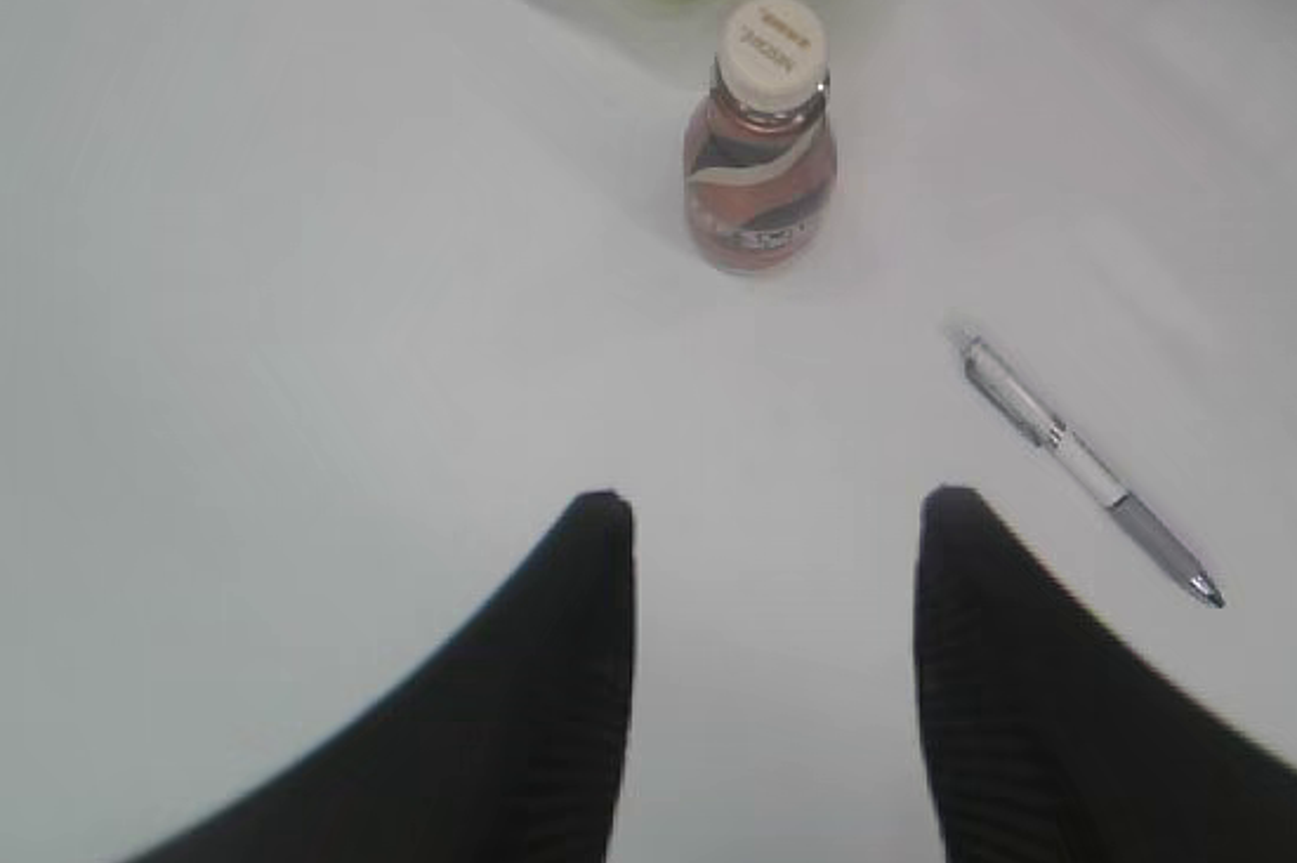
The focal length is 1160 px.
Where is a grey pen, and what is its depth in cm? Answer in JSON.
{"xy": [986, 371], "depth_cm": 47.4}
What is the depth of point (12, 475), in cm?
45.3
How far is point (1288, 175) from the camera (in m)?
0.508
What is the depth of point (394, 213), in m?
0.486
